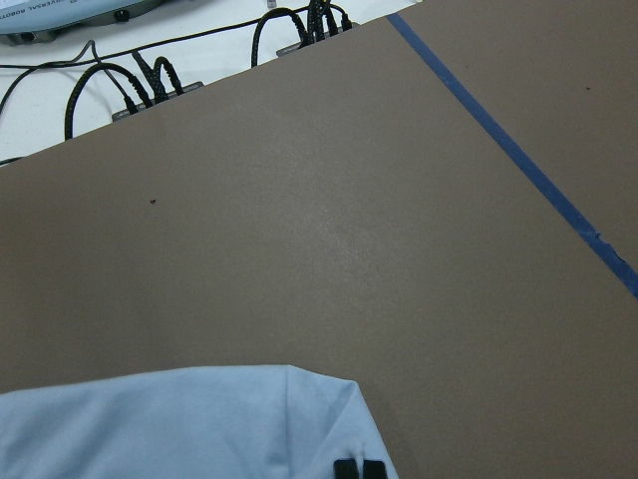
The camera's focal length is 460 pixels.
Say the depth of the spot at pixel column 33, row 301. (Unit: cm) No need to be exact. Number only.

26

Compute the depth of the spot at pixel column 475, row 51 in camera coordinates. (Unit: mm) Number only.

338

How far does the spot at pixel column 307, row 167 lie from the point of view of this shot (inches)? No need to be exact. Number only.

12

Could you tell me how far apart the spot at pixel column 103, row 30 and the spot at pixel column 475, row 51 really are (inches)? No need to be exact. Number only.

17

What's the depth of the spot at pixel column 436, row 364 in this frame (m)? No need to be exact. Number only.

0.23

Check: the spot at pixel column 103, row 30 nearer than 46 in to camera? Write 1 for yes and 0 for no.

1

